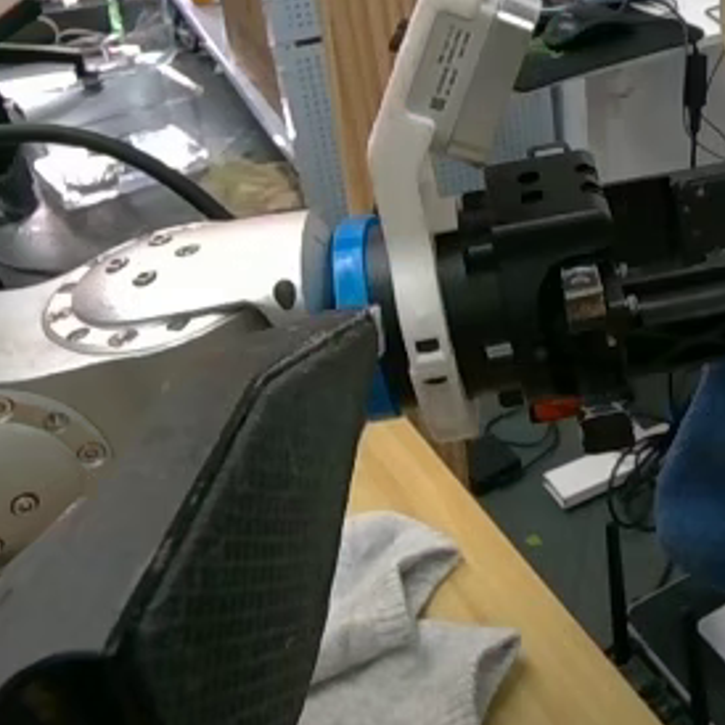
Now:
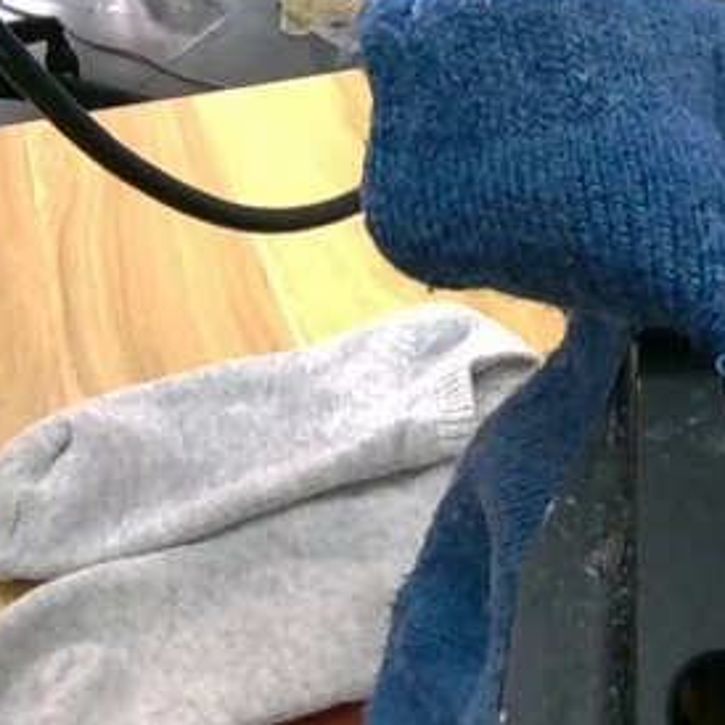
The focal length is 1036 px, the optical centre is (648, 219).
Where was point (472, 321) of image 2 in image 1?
[400, 525]
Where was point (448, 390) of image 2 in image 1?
[382, 591]
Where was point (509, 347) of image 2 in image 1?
[430, 545]
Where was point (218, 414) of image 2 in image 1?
hidden
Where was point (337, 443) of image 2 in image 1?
hidden
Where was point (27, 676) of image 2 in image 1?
out of view
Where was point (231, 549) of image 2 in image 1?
out of view
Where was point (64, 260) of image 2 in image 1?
hidden
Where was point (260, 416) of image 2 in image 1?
hidden
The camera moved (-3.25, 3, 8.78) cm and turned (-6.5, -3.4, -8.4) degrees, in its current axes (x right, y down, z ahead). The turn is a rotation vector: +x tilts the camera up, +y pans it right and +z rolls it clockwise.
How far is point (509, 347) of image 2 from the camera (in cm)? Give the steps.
Same point in image 1: (430, 545)
Lens distortion: small
Without the rotation = (430, 545) rotated by (6.5, 3.4, 8.4) degrees = (463, 388)
Disparity in x = 463 - 509 = -46 px
Pixels from centre = 463 - 648 = -185 px
Depth = (focal length * move right - pixels from centre * move ahead) / disparity = (1036 * (-3.25) - (-185) * 8.78) / (-46) = (-3367 - (-1624.3)) / (-46) = -1742.7 / (-46) = 37.9 cm
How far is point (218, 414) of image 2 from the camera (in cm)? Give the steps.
Same point in image 1: hidden, so can't triangulate
Estimated depth ~ 35.0 cm
